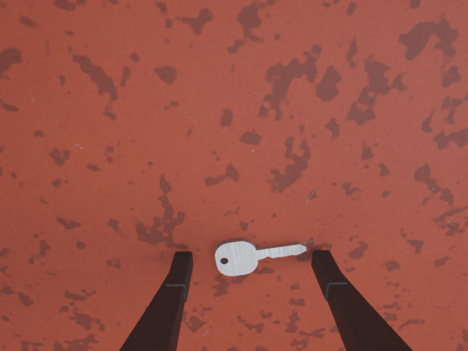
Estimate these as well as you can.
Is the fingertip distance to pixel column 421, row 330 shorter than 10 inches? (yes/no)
Yes
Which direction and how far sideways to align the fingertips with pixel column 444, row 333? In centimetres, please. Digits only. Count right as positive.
11.5
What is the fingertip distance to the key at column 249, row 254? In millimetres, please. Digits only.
4
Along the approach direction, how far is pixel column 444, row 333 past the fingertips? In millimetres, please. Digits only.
6
